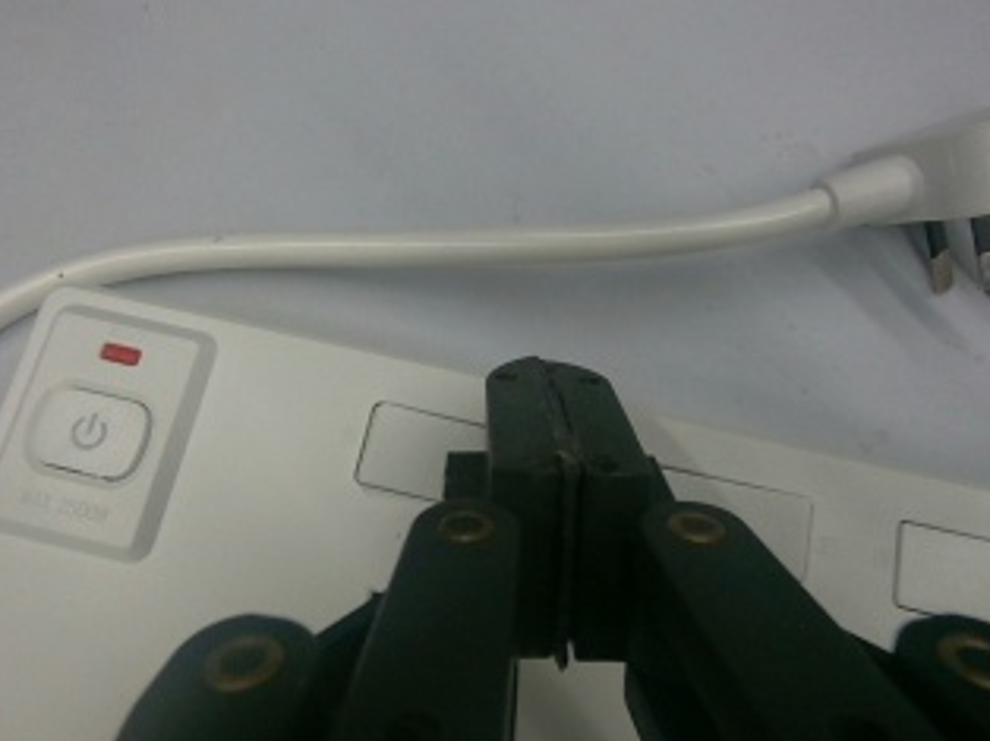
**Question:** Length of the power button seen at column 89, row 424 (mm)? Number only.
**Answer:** 19

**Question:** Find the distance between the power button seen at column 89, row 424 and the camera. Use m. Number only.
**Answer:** 0.11

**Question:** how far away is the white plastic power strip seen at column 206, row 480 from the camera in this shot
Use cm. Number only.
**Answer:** 11

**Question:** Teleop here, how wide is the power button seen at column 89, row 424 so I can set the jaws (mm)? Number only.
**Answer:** 14

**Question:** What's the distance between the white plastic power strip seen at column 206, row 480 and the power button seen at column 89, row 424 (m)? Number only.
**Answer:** 0.02

